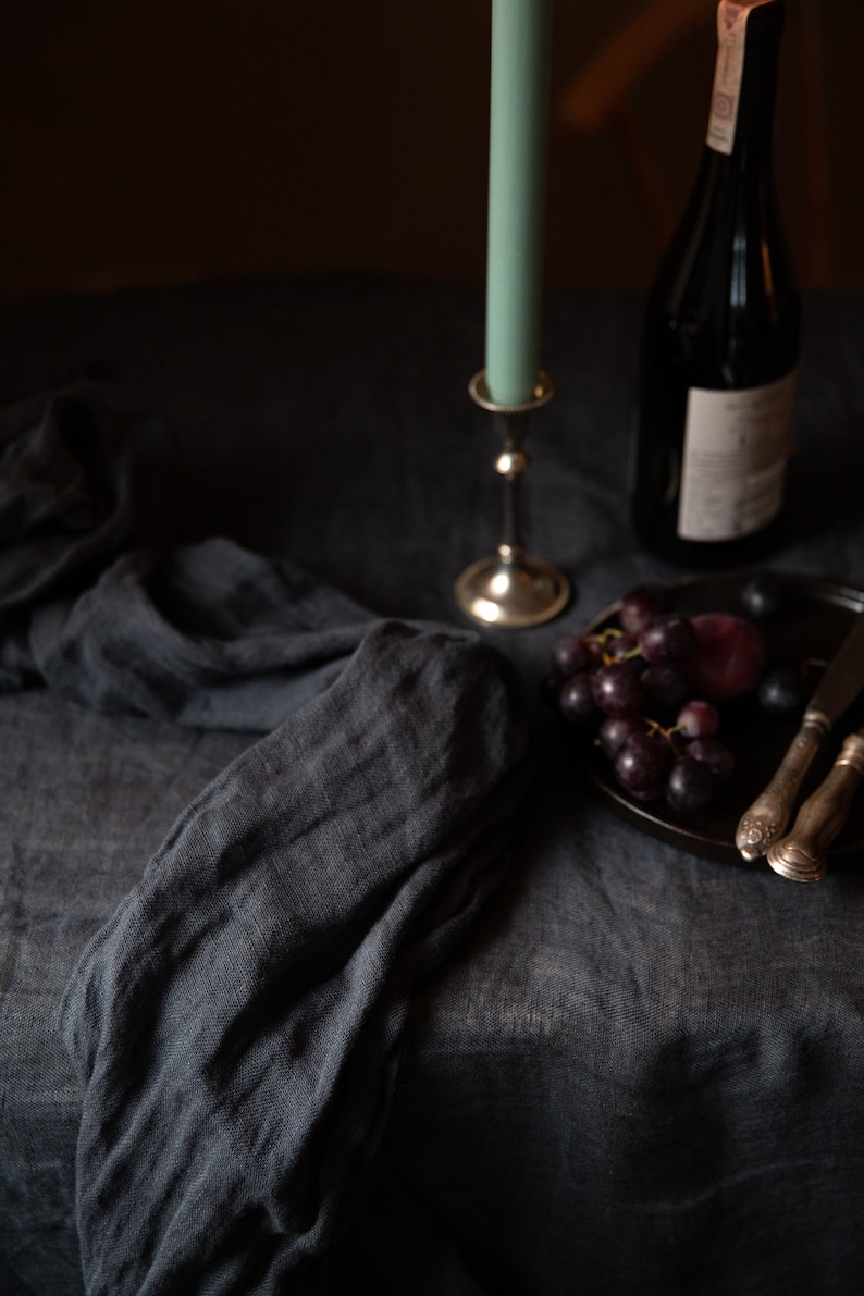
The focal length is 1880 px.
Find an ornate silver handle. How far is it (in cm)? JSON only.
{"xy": [780, 791], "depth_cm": 75.1}
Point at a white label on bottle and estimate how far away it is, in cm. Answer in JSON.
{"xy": [733, 460], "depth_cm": 86.8}
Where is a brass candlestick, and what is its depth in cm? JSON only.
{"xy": [510, 568], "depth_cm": 90.1}
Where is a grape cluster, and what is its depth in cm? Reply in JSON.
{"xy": [658, 693], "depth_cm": 78.7}
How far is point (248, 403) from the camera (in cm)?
103.1
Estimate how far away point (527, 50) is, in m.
0.75
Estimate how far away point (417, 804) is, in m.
0.75
